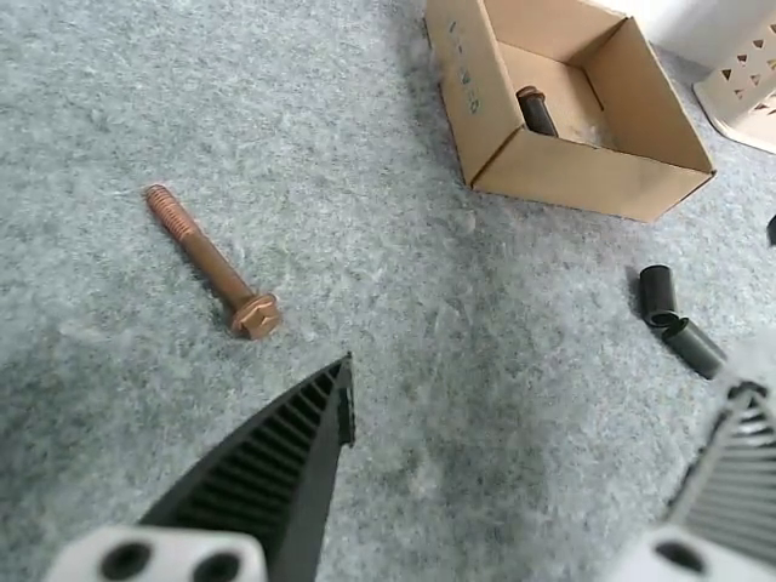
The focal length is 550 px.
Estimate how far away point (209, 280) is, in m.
0.212
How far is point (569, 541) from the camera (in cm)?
22.4
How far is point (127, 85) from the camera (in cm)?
24.5
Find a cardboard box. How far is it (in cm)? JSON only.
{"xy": [570, 171], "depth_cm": 30.6}
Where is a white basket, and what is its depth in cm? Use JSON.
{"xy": [740, 73], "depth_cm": 47.4}
